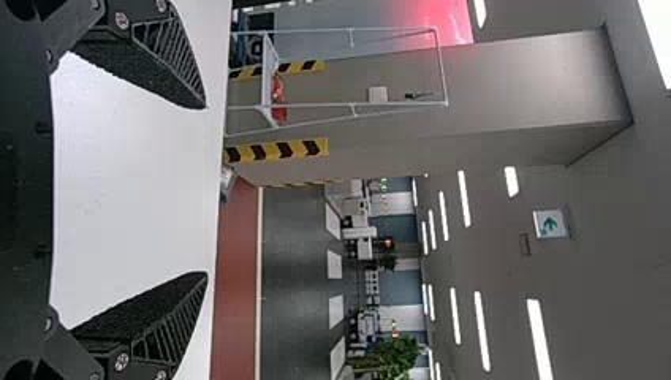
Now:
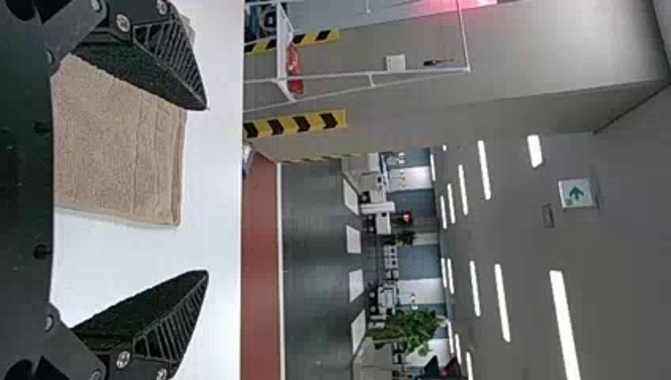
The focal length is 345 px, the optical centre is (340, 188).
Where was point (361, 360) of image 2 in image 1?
out of view
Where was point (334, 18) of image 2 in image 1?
[319, 50]
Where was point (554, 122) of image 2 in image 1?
[528, 155]
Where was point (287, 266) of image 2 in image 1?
[265, 292]
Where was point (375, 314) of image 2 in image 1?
[355, 341]
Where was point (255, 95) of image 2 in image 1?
[238, 121]
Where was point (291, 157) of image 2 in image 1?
[273, 182]
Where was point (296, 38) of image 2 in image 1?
[282, 67]
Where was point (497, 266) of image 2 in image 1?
[477, 294]
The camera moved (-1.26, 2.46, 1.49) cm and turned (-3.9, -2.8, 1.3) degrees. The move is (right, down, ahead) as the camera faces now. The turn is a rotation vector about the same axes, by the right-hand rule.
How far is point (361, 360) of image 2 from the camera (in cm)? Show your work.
Match in image 1: out of view, so can't triangulate
Estimated depth ≈ 664.2 cm
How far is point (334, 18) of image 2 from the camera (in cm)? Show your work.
Match in image 1: (319, 50)
Lens distortion: small
Without the rotation = (319, 50) rotated by (3.9, 2.8, -1.3) degrees = (332, 23)
Disparity in y = 23 − 18 = 5 px, too small to triangulate
Estimated depth ≈ 251.8 cm
